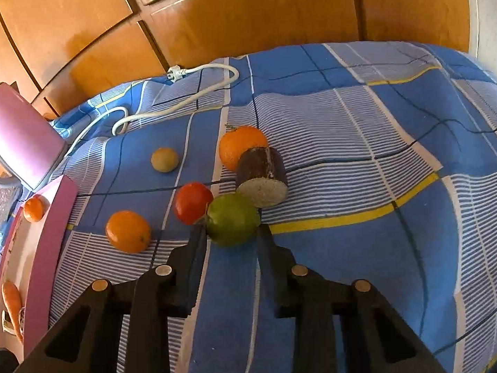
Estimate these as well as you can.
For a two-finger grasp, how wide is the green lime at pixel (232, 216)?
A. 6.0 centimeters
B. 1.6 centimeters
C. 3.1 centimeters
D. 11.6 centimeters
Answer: C
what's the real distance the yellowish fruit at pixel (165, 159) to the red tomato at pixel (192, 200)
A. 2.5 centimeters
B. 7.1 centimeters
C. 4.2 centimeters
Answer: B
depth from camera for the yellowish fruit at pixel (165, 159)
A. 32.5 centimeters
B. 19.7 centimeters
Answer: B
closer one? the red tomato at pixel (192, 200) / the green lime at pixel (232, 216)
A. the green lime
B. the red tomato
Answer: A
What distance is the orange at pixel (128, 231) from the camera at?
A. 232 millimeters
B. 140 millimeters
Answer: B
